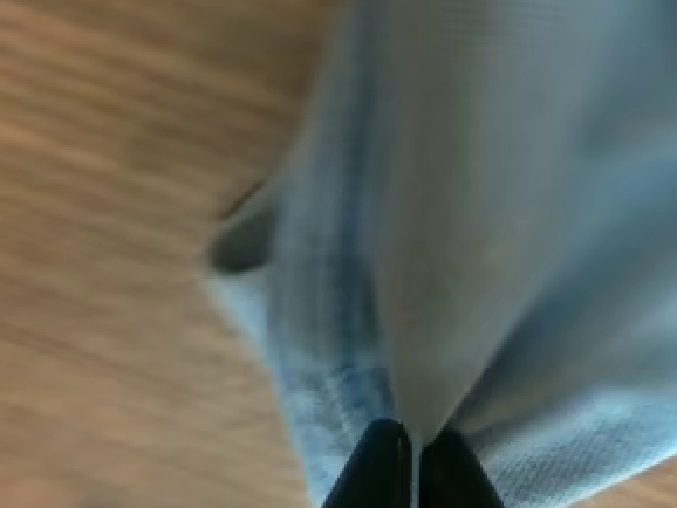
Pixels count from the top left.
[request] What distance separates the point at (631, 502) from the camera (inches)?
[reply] around 5 in
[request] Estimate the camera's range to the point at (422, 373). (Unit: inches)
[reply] around 4 in
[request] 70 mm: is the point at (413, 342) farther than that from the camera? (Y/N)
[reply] Y
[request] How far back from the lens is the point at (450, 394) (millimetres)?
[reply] around 109 mm
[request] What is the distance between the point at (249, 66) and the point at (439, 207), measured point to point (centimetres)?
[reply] around 3 cm
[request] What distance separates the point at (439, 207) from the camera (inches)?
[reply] around 4 in
